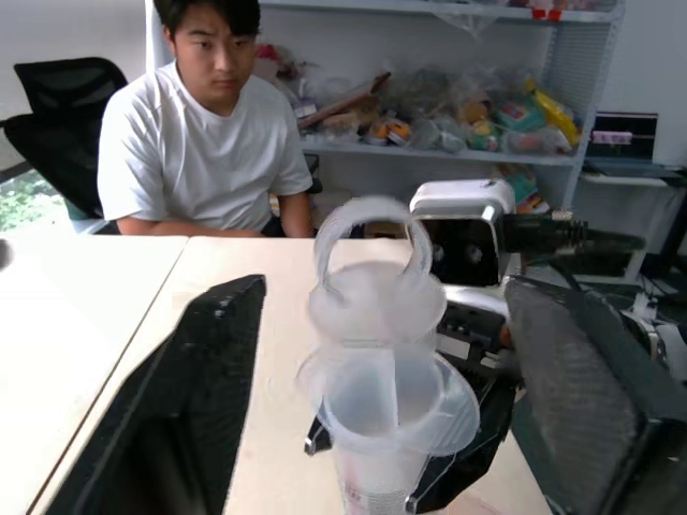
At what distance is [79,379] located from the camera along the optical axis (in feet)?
1.342

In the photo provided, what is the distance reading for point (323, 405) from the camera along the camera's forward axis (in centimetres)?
12.0

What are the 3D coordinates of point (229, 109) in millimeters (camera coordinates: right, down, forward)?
(-258, -338, 942)

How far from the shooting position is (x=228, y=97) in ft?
2.991

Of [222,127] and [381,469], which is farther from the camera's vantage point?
[222,127]

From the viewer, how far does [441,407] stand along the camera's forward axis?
0.388ft

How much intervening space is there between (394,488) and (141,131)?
3.022ft

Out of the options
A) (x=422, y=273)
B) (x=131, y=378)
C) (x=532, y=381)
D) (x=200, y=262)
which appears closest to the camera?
(x=131, y=378)

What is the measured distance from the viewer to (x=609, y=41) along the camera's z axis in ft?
4.203

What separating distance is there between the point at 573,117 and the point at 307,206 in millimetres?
987

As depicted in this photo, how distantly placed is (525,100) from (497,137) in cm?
18.7

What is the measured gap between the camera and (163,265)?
0.601m

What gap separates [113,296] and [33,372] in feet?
0.445

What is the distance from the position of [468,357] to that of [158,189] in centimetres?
88.9

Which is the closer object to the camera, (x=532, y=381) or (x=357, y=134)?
(x=532, y=381)

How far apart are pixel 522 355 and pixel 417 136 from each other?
4.891ft

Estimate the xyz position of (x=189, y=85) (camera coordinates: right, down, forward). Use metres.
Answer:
(-0.328, -0.371, 0.886)

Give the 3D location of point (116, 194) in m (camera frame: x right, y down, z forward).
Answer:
(-0.484, -0.140, 0.890)

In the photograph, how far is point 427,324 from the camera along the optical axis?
116 mm

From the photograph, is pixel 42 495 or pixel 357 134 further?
pixel 357 134

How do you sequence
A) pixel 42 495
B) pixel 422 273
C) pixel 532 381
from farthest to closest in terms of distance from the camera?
pixel 42 495, pixel 422 273, pixel 532 381

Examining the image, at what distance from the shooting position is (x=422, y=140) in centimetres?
149.2

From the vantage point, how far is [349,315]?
11.5cm
